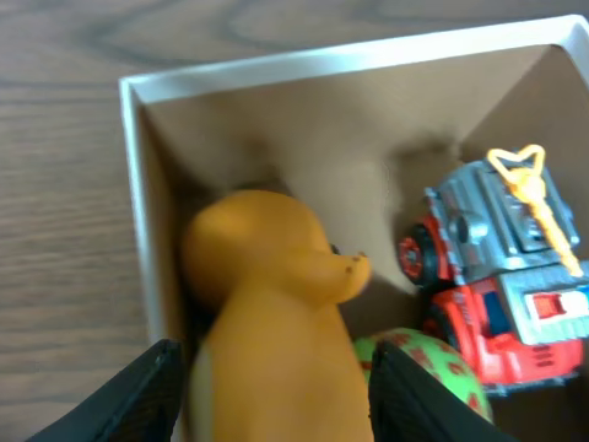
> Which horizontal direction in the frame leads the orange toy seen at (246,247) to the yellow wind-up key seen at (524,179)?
right
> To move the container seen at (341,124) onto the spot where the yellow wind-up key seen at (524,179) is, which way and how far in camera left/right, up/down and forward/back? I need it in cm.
right by 7.0 / down by 3.0 / back by 3.2
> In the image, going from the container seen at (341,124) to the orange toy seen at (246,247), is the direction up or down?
down
